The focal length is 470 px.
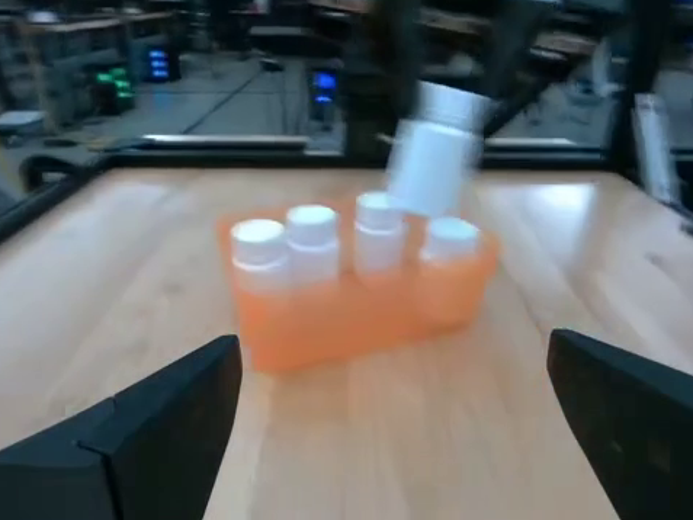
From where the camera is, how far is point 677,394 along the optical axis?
7.1 cm

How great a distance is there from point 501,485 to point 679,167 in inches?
24.10

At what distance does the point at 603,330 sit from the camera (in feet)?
1.132

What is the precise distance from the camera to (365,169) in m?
0.664

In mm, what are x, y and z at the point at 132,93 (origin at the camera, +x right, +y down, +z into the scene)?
(-1882, -1465, 4143)

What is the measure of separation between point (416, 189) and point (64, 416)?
24.1 centimetres

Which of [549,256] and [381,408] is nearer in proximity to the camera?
[381,408]

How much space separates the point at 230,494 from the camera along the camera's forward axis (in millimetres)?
230

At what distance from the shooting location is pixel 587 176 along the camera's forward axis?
64.2 cm

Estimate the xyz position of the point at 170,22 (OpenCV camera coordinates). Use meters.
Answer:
(-1.592, -2.150, 4.256)

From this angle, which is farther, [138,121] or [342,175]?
[138,121]

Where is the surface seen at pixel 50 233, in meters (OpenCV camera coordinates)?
(-0.307, -0.028, 0.486)

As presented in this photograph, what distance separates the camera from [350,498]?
228 millimetres

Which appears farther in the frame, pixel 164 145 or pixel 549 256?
pixel 164 145

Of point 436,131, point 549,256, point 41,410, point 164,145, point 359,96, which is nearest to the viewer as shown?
point 436,131

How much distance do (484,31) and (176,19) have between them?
15.717ft

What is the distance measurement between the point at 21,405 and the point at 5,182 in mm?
3315

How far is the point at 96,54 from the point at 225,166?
3.985 meters

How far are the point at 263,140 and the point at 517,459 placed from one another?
60.5cm

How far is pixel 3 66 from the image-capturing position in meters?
3.334

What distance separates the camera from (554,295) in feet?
1.267

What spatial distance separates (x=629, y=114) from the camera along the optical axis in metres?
0.620

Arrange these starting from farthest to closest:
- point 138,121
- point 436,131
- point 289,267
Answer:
point 138,121 → point 289,267 → point 436,131
